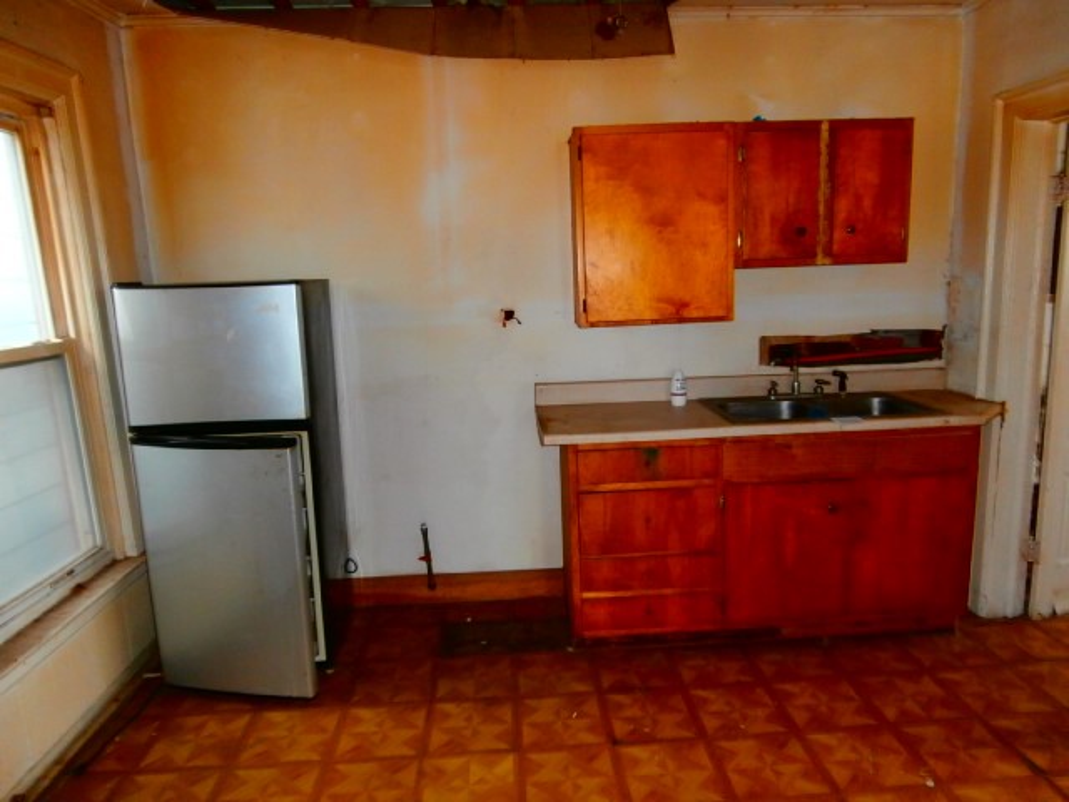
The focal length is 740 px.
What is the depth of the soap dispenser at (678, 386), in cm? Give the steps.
Edges: (678, 369), (678, 407)
Actual span ≈ 16.5 cm
Span in the image = 407 − 369 = 38 px
Distance = focal length × actual span / span in the image = 740 × 16.5 / 38 = 321.3 cm
